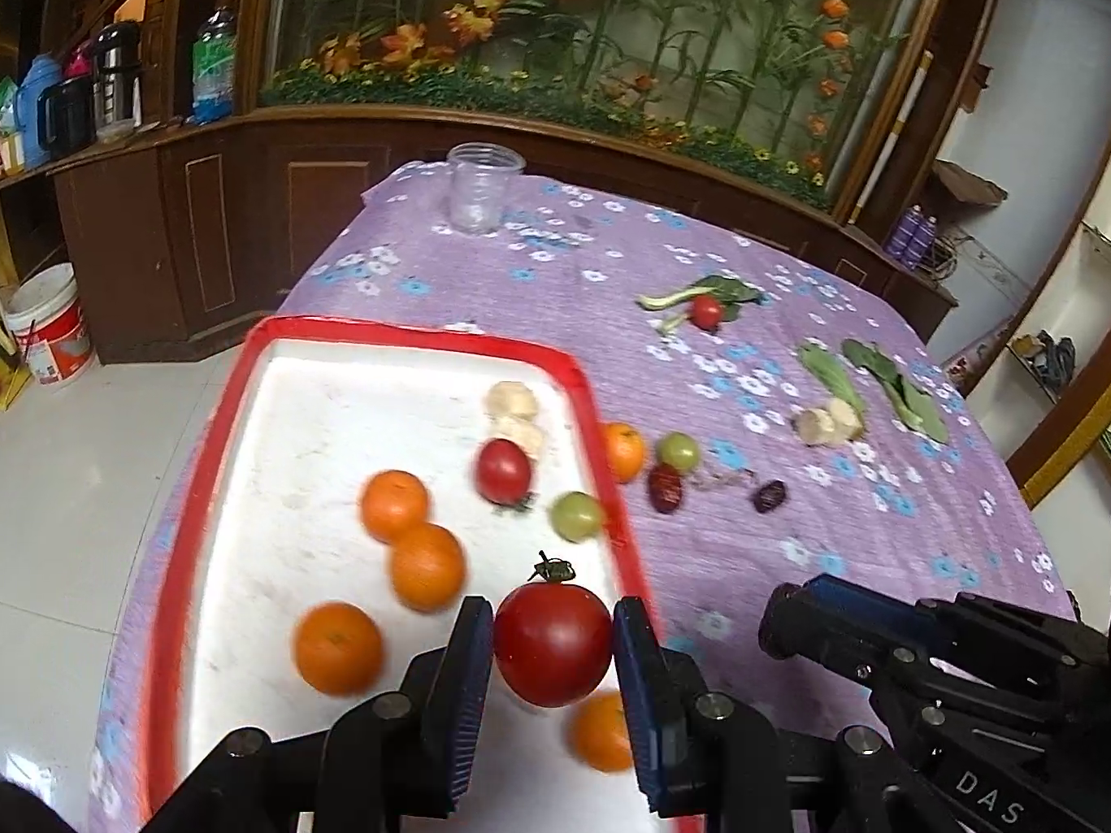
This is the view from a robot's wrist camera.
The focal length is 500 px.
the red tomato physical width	3.2 centimetres
